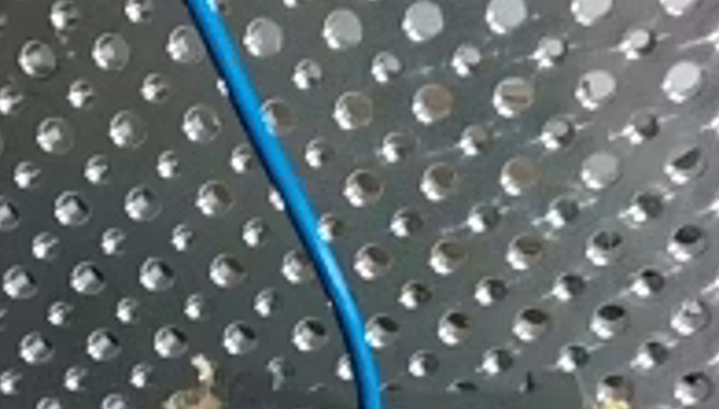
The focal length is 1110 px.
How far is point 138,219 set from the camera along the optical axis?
11.76 inches

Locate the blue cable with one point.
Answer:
(245, 116)

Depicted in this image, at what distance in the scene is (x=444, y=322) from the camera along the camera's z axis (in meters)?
0.293

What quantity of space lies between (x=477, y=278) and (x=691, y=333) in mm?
56

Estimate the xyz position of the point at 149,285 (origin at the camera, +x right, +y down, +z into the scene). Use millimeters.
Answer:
(-57, 22, 304)

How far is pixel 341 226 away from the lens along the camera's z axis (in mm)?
292

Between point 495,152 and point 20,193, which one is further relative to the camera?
point 20,193

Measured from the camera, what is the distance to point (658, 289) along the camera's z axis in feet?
0.922

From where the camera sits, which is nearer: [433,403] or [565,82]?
[433,403]

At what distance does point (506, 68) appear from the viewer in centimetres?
27.1

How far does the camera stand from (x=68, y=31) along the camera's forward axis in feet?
0.944

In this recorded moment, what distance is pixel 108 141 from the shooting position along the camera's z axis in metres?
0.294

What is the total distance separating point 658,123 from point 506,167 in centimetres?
3.8

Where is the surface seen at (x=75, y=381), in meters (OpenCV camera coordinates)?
(-0.082, 0.051, 0.319)

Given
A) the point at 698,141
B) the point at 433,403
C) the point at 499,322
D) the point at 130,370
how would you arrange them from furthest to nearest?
the point at 130,370
the point at 499,322
the point at 698,141
the point at 433,403

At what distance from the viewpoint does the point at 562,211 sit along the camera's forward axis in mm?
281

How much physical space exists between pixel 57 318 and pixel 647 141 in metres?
0.168

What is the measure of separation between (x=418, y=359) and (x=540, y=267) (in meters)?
0.043
